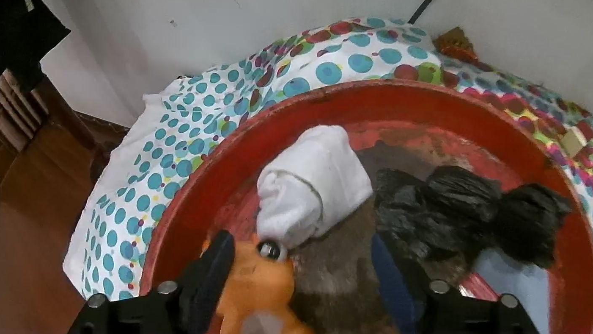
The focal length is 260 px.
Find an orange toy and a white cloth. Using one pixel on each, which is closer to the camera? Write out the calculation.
Orange toy: at (260, 331), depth ≈ 10.5 cm
White cloth: at (316, 183), depth ≈ 13.6 cm
Compare the depths: 10.5 < 13.6
Closer: orange toy
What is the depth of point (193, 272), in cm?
8.2
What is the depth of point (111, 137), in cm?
102.1
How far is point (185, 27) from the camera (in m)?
0.438
